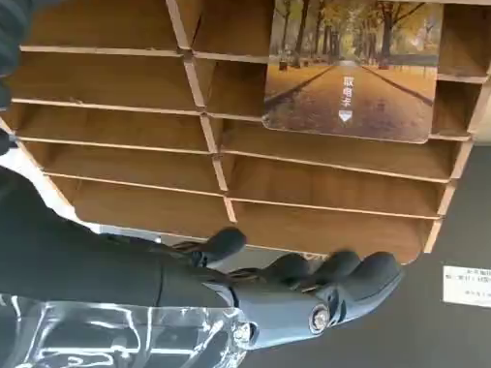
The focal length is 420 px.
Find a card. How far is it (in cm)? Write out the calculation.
Location: (353, 47)
Edge pixels: (270, 58), (436, 74)
Span in pixels = √((436 − 270)² + (74 − 58)²) = 167 px
True span ≈ 5.2 cm
Depth = focal length × true span / span in pixels = 420 × 5.2 / 167 = 13.1 cm
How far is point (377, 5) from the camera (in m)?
0.131
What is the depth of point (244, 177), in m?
0.205
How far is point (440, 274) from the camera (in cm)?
32.1
